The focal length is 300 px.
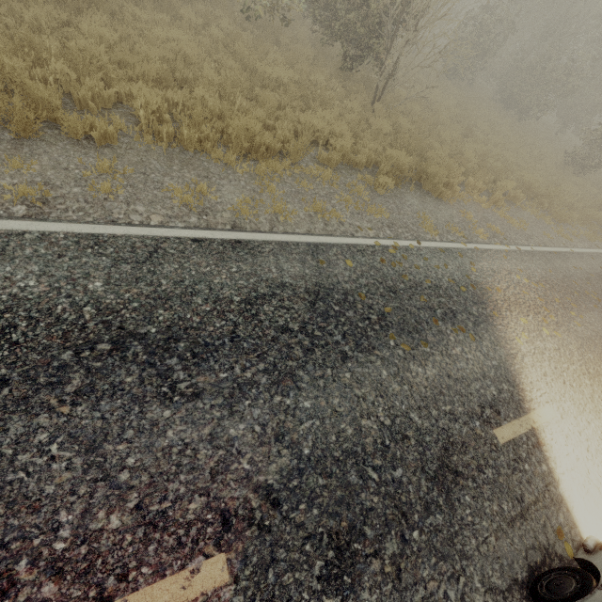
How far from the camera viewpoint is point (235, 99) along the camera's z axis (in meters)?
7.43

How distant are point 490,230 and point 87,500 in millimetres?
10108

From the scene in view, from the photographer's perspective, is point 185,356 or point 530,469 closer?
point 185,356

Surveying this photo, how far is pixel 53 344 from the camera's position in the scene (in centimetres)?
269

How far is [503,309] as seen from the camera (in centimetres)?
584

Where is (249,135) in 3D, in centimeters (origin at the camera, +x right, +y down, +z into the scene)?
(-101, -325, 593)

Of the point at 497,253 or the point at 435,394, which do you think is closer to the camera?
the point at 435,394

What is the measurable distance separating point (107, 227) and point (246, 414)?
2884 millimetres

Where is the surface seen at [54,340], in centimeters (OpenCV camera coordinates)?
(-223, 35, 272)

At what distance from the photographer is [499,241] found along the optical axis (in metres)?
8.36

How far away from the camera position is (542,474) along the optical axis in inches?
149

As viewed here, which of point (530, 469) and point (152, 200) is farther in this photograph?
point (152, 200)

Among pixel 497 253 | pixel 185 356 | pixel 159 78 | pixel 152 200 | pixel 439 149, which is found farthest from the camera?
pixel 439 149

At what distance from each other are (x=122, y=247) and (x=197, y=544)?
313 centimetres

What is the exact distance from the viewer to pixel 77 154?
450cm

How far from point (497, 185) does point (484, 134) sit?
7.94m

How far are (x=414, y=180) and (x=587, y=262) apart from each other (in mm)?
6252

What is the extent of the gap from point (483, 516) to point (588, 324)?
19.8 feet

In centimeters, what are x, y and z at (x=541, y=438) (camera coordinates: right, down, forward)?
(331, 190, 414)

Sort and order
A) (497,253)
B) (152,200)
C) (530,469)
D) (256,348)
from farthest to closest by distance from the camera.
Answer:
(497,253)
(152,200)
(530,469)
(256,348)

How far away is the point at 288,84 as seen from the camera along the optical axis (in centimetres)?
882

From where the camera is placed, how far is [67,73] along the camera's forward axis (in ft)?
18.7

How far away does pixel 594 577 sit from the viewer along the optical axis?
9.14ft
